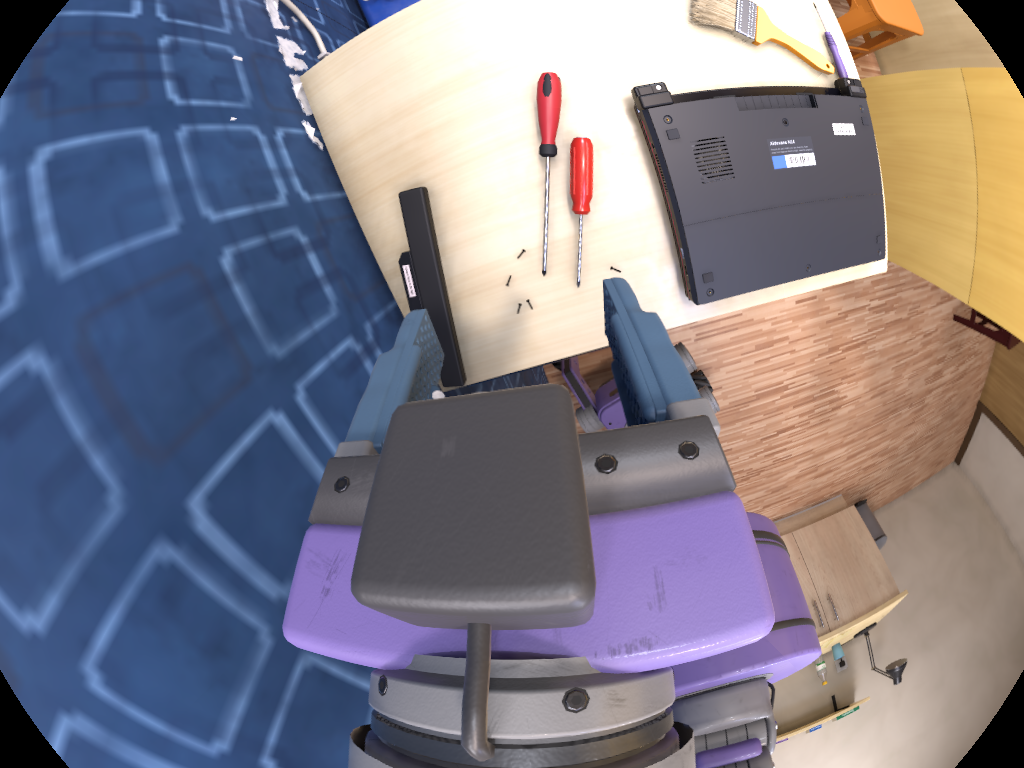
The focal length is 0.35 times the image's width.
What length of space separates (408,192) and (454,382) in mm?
248

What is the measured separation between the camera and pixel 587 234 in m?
0.368

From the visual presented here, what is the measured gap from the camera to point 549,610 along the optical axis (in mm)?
33

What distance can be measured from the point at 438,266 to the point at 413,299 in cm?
5.3

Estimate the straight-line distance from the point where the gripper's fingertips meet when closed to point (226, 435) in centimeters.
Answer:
20.4

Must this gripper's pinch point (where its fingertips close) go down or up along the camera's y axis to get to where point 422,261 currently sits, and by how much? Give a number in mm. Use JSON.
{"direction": "up", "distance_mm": 113}

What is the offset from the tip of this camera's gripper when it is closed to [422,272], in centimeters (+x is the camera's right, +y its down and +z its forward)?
(-10.8, -10.2, 23.7)

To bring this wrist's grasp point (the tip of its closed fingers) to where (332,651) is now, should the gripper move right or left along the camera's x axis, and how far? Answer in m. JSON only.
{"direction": "left", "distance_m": 0.036}

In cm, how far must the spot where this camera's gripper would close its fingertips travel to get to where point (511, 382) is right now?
70.0

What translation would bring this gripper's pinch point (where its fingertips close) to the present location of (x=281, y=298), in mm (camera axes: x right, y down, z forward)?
(-200, -44, 97)

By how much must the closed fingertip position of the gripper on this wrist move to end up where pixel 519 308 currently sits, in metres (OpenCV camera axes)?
(0.006, -0.062, 0.265)

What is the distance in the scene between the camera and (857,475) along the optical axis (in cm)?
142.4

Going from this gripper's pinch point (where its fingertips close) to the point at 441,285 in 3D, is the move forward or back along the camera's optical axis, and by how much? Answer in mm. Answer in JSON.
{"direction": "forward", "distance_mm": 245}

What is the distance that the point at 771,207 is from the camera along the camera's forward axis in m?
0.284

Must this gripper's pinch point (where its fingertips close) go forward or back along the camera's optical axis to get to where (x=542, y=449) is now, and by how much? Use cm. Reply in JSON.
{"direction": "back", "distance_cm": 10.8}

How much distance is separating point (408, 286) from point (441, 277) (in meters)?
0.043

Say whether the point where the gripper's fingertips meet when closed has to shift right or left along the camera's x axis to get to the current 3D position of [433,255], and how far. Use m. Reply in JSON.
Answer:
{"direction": "left", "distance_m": 0.093}

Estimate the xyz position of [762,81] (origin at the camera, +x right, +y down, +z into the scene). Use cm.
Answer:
(29.4, -35.5, 22.8)

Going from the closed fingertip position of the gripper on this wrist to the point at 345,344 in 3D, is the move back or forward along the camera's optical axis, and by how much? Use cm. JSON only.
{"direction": "forward", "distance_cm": 17.1}

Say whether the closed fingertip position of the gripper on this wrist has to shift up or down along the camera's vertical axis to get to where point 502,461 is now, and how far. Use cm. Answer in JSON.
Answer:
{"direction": "down", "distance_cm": 4.0}
